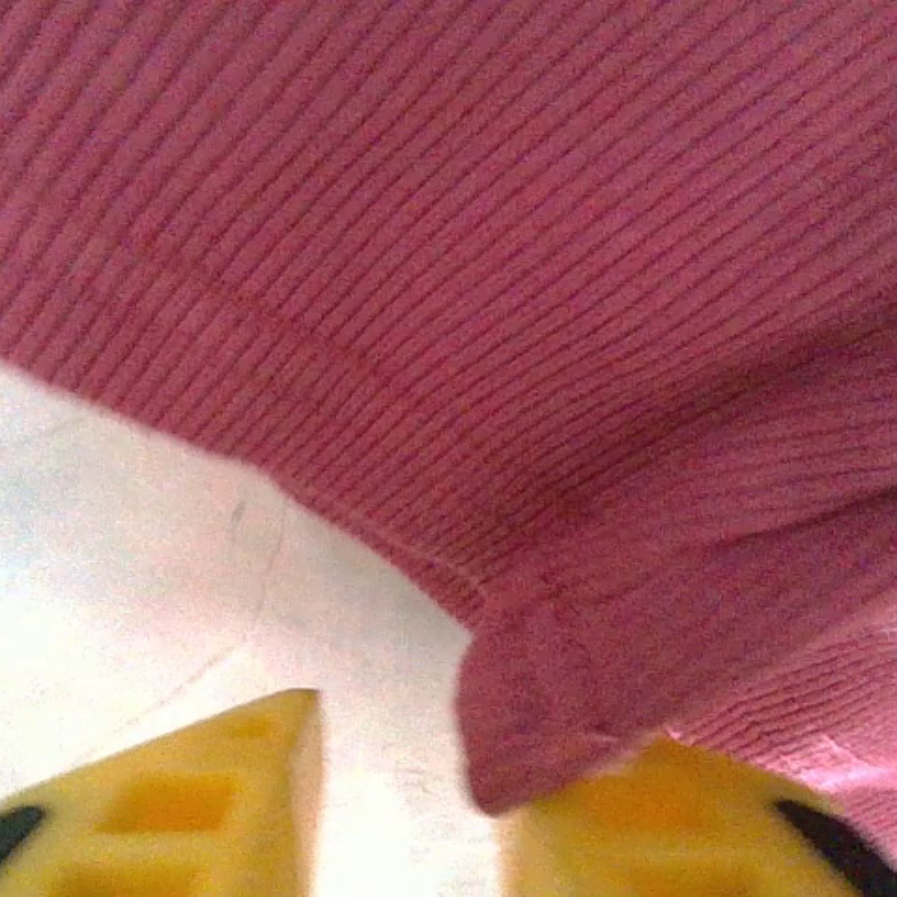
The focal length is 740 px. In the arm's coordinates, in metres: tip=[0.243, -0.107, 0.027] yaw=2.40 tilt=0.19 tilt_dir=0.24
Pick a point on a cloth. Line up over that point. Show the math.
Cloth: at (542, 711)
Spot straight below the gripper: (415, 650)
Error right in the image: about 0.015 m
Error up in the image: about 0.014 m (measured parallel to the ground, though from here the point appears below the landing spot)
Image right, in the arm's axes = (cos(yaw), sin(yaw)) = (cos(2.40), sin(2.40)) = (-0.737, 0.675)
Image up, in the arm's axes = (-sin(yaw), cos(yaw)) = (-0.675, -0.737)
Move = error right * image right + error up * image up = 0.015 * (-0.737, 0.675) + 0.014 * (-0.675, -0.737) = (-0.021, 0.000) m
New position = tip + move = (0.243, -0.107) + (-0.021, 0.000) = (0.222, -0.107) m
Distance to move = sqrt((-0.021)^2 + 0.000^2) = 0.021 m
Lined up to begin with (within 0.02 m)? 0.021 >= 0.02, so no
